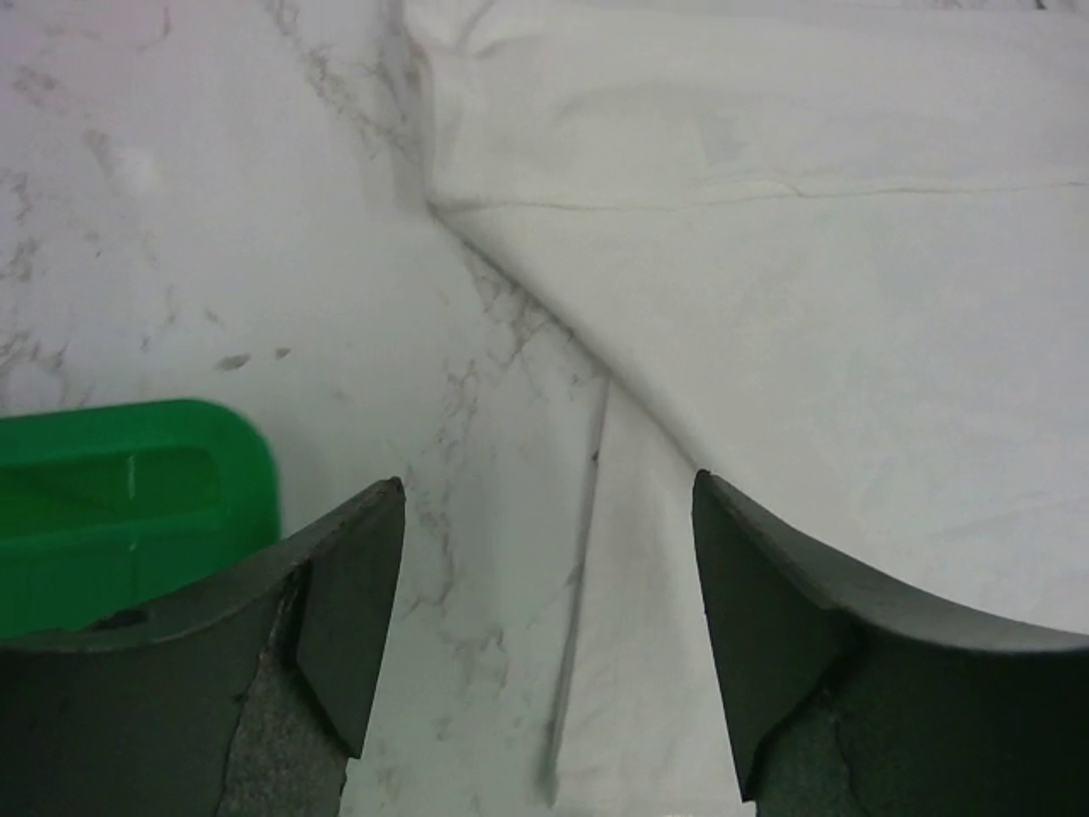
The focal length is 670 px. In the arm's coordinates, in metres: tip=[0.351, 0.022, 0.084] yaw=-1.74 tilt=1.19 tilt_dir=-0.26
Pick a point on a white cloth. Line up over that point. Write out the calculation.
White cloth: pixel (803, 217)
Going straight down, the gripper lands at: (502, 532)
Gap right in the image ≈ 0.125 m
Gap up in the image ≈ 0.134 m
Image right, in the arm's axes = (cos(yaw), sin(yaw)) = (cos(-1.74), sin(-1.74)) = (-0.168, -0.986)
Image up, in the arm's axes = (-sin(yaw), cos(yaw)) = (0.986, -0.168)
Move = gap right · image right + gap up · image up = 0.125 · (-0.168, -0.986) + 0.134 · (0.986, -0.168) = (0.111, -0.146) m
Target = tip + move = (0.351, 0.022) + (0.111, -0.146) = (0.462, -0.124) m
Distance to move = √(0.111² + (-0.146)²) = 0.183 m
Lined up to begin with (within 0.02 m)? 0.183 ≥ 0.02, so no
